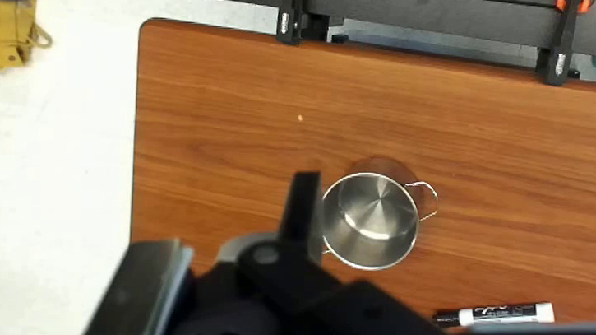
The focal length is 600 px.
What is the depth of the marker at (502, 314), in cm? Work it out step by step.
True size: about 12.3 cm
Edges: (433, 317), (553, 312)
Apparent size = sqrt((553 - 433)^2 + (317 - 312)^2) = 120 px
Distance from the camera = focal length * true size / apparent size = 600 * 12.3 / 120 = 61.5 cm
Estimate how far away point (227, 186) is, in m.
0.663
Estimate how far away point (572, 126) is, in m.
0.575
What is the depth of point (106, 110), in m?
1.535
